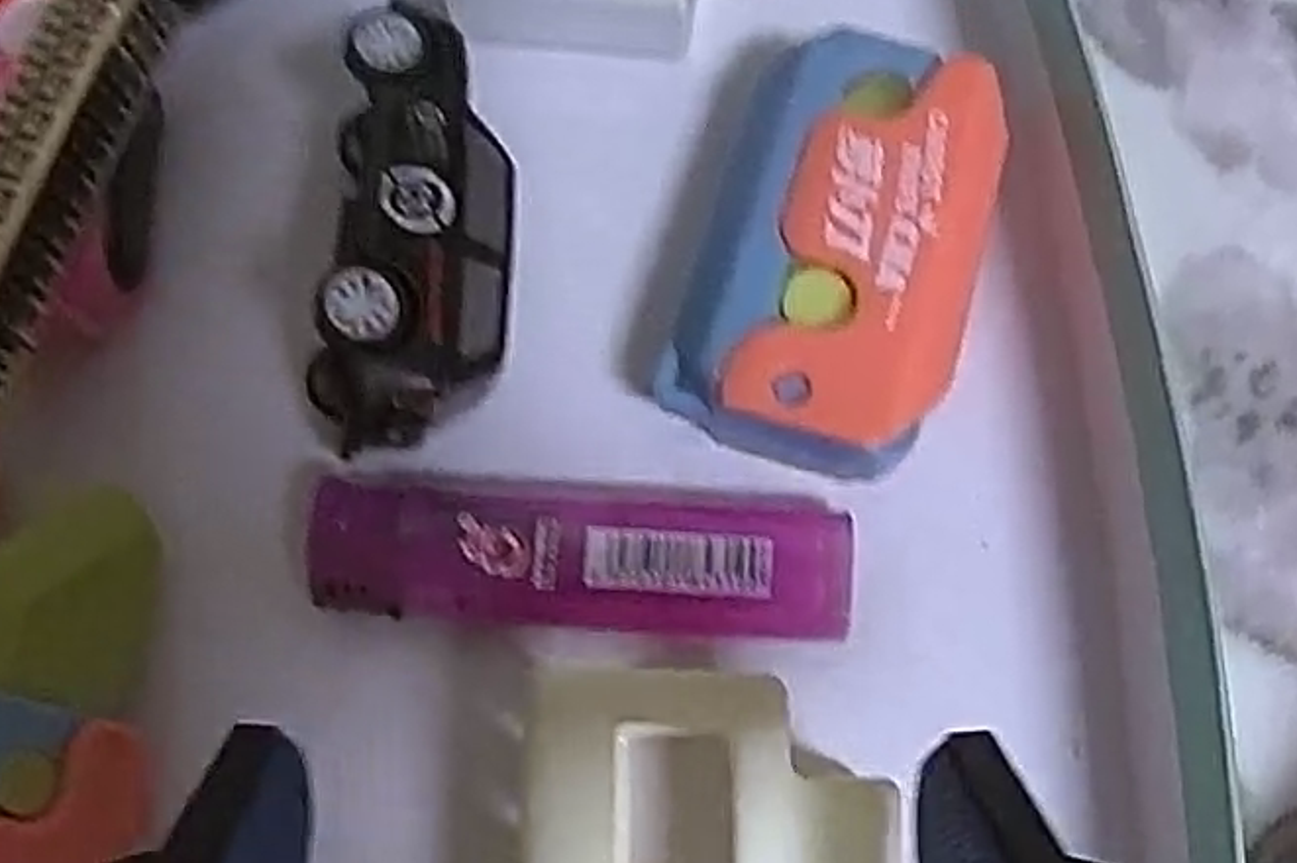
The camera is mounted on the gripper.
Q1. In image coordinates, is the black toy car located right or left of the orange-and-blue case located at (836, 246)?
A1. left

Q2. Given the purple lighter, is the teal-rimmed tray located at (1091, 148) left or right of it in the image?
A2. right

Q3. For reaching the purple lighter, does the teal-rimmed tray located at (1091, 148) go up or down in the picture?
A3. down

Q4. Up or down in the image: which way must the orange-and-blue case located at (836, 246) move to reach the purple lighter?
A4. down

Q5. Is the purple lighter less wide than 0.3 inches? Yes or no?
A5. No

